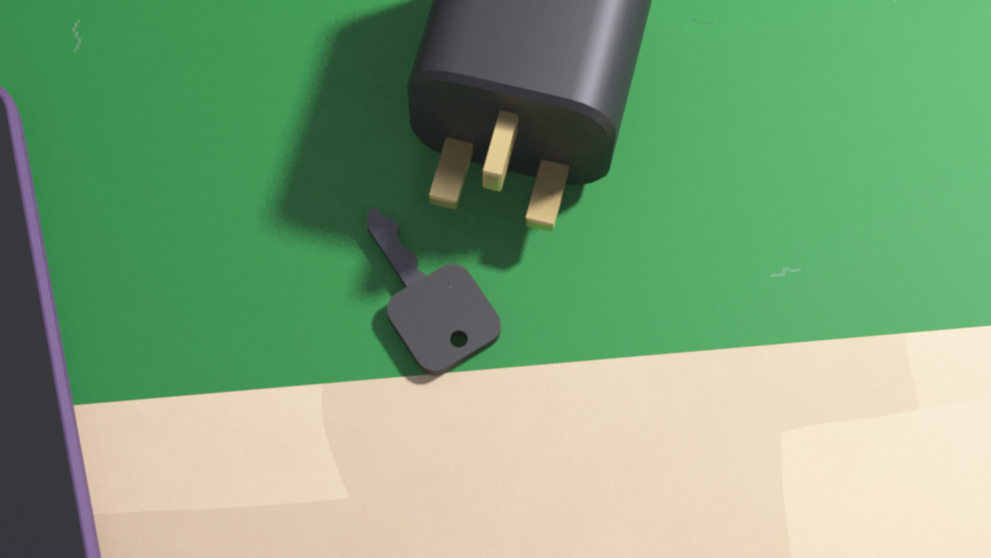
The estimated depth of the plug at (524, 92) from the camera is 359 millimeters.
The distance between the lens and the point at (969, 212) is 394 millimeters.
Seen from the camera, the key at (434, 305) lies at a depth of 379 millimeters.
The point at (602, 17) has a depth from the camera of 366 millimeters.
